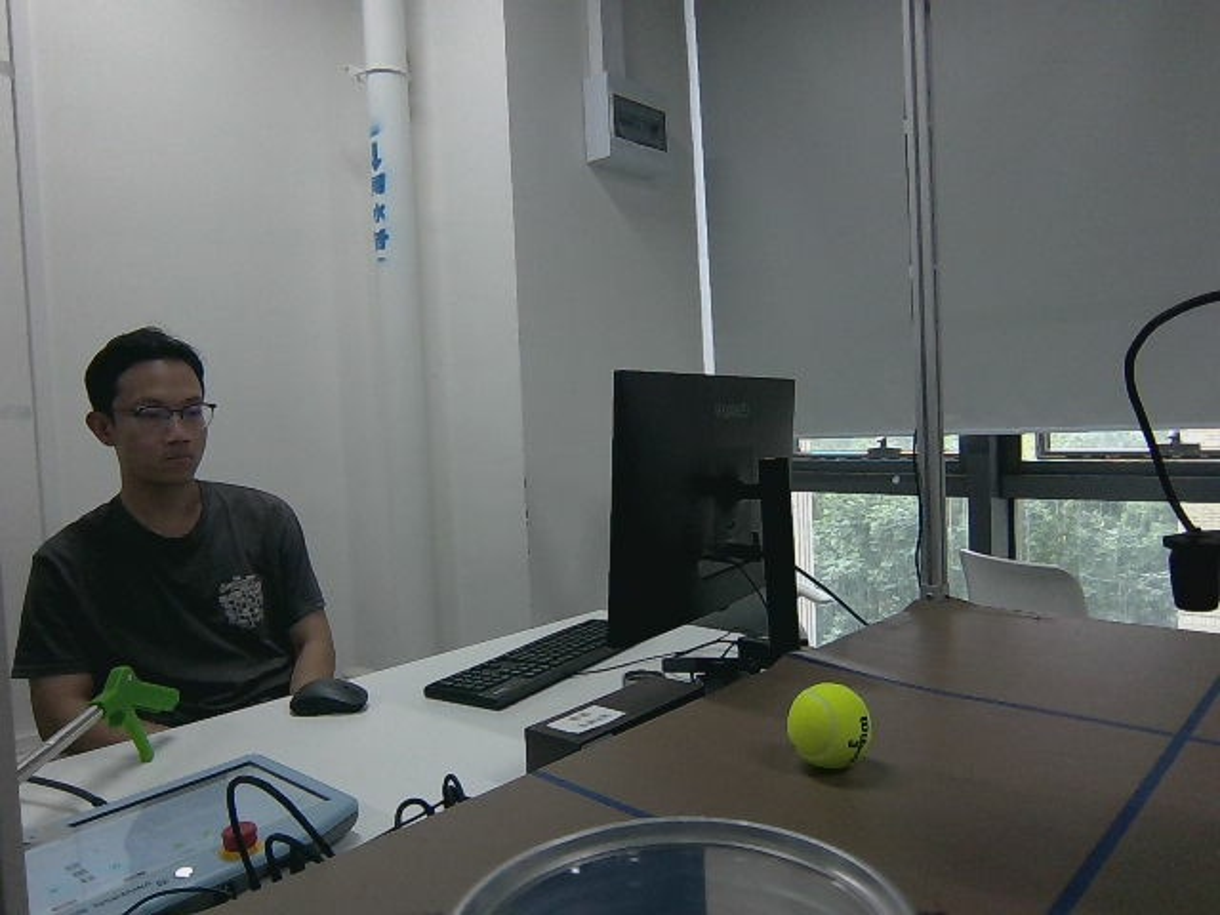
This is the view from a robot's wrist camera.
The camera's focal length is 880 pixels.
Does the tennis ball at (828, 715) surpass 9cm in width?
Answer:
Nope.
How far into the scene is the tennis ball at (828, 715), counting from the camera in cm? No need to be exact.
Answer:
72
